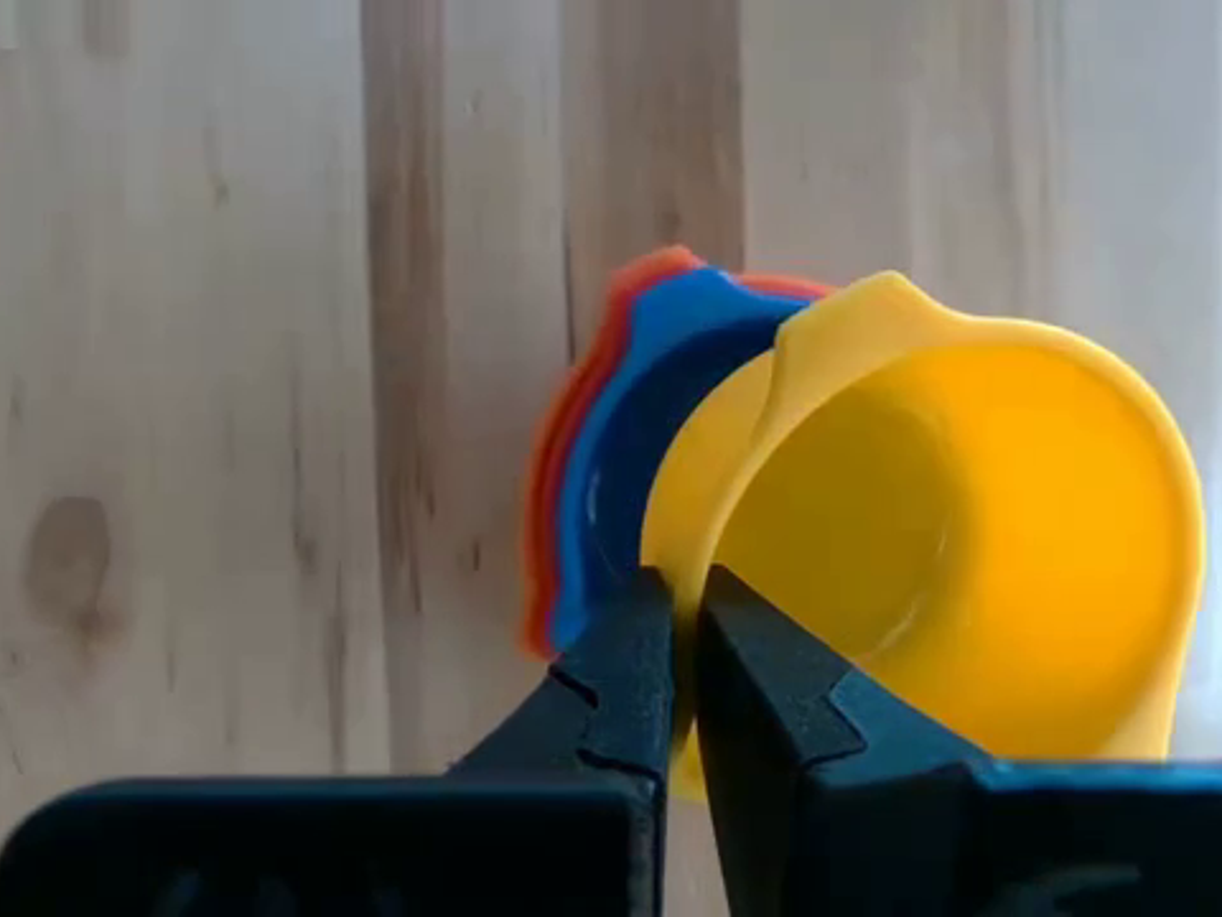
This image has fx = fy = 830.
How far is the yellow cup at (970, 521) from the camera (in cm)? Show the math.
Physical size ≈ 8.2 cm
Opposite edges: (680, 432), (1198, 591)
Apparent size = √((1198 - 680)² + (591 - 432)²) = 542 px
Depth = focal length × physical size / apparent size = 830 × 8.2 / 542 = 12.6 cm
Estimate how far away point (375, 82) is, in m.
0.183
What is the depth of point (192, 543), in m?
0.181
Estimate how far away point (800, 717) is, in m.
0.066
